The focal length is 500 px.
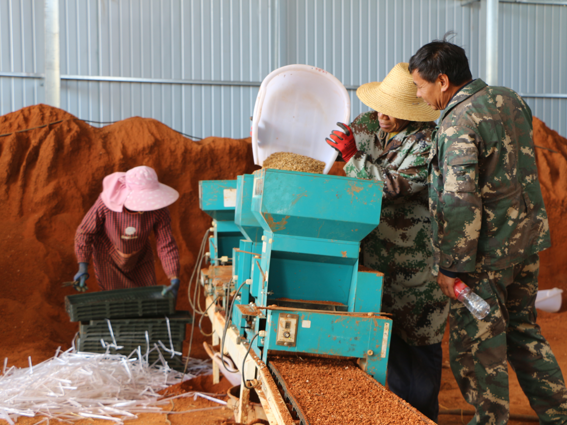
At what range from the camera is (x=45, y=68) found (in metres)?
6.62

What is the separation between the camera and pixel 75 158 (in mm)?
6325

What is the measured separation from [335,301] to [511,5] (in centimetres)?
751

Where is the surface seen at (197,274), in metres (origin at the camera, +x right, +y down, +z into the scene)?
(-0.77, 0.56, 4.55)

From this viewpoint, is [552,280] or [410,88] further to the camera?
[552,280]

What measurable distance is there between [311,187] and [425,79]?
0.78 m

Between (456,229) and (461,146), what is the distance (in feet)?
1.14

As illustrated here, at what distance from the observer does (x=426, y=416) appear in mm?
2237

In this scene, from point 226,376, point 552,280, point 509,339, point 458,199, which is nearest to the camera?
point 458,199

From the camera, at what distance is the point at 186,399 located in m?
3.46

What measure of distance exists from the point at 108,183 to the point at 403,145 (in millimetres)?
2422

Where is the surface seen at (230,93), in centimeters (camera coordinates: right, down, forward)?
(-75, -169, 715)

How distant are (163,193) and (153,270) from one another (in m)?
0.94

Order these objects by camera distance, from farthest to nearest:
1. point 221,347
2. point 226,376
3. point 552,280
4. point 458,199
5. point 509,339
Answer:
point 552,280
point 226,376
point 221,347
point 509,339
point 458,199

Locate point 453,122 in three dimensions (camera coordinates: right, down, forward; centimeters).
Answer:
(73, -38, 212)

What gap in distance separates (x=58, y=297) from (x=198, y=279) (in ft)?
7.79

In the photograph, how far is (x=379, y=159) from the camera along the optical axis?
9.07 ft

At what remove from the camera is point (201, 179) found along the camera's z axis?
6.85m

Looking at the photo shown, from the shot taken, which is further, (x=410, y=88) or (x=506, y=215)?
(x=410, y=88)

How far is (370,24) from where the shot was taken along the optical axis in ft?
24.7

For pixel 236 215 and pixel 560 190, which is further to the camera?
pixel 560 190

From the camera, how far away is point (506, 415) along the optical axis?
2192 mm

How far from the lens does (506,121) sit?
84.9 inches
